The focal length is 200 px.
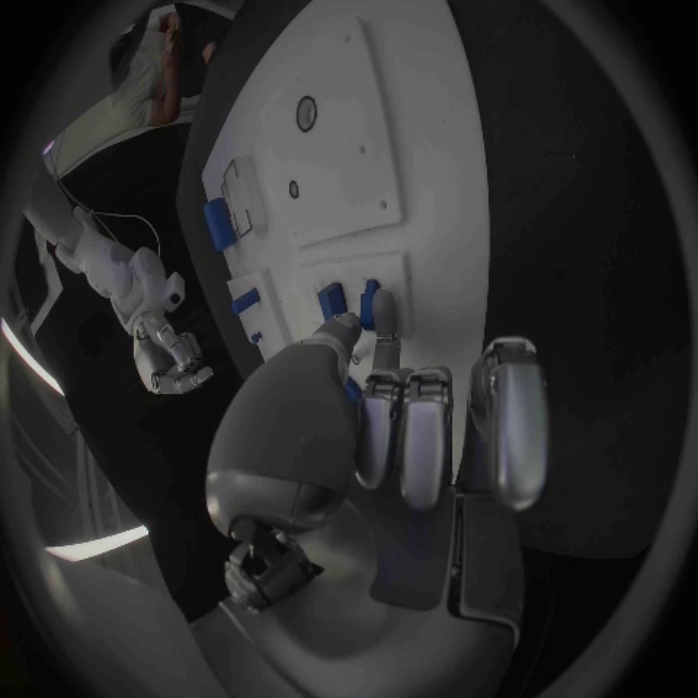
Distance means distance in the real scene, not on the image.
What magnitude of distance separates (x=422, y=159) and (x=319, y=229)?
0.289ft

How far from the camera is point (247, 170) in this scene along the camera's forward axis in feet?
0.519

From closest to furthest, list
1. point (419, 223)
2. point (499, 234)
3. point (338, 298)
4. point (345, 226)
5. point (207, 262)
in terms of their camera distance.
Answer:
point (499, 234) < point (419, 223) < point (345, 226) < point (338, 298) < point (207, 262)

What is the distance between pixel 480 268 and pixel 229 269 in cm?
40.4

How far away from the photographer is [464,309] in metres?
0.113

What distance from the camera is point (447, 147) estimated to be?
7.6cm

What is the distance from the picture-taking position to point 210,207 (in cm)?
20.4

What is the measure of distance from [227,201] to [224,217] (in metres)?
0.028

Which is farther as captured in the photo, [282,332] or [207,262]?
[207,262]

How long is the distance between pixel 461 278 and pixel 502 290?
0.027 m

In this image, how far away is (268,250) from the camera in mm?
213

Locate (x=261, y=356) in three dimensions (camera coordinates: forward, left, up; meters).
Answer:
(0.411, 0.204, -0.014)

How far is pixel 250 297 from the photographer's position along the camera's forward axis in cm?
23.8

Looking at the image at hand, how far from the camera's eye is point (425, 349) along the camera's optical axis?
14.6 centimetres

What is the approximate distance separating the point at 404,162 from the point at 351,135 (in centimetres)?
3.6

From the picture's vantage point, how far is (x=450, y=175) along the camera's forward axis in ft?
0.273

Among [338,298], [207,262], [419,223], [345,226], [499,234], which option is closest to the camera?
[499,234]

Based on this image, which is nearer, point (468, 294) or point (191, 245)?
point (468, 294)

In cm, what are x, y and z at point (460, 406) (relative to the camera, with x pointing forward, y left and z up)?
(14.7, -9.1, -3.9)

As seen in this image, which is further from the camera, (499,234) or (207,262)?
(207,262)

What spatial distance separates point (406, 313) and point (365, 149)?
0.091 metres

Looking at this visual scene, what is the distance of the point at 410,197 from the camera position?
0.102 m

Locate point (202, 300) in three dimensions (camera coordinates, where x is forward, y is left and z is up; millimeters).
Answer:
(569, 531, 139)
